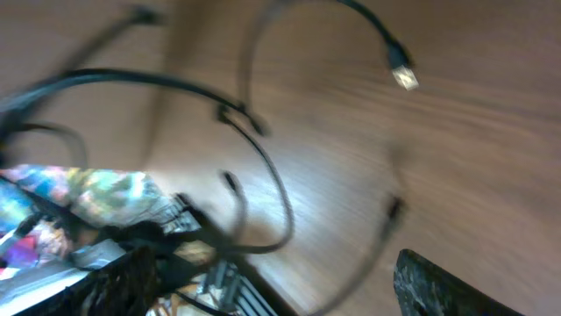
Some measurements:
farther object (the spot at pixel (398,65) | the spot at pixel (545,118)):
spot at pixel (398,65)
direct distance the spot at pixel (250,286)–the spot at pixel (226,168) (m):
0.23
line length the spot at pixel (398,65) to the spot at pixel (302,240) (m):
0.26
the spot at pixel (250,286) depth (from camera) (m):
0.47
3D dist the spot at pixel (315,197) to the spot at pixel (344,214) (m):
0.05
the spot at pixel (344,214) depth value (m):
0.36
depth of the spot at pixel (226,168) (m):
0.58
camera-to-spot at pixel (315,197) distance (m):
0.40
